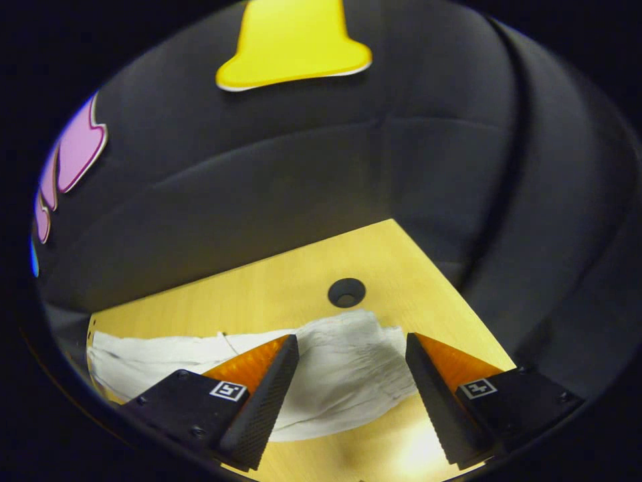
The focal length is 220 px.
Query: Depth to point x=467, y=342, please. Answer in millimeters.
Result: 193 mm.
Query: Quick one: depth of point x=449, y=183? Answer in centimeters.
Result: 31.8 cm.
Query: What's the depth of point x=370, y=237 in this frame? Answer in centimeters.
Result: 38.3 cm.
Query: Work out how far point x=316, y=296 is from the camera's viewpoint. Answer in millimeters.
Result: 315 mm.
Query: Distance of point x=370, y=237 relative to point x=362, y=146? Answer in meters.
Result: 0.200 m.
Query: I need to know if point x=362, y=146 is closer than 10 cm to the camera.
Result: No.
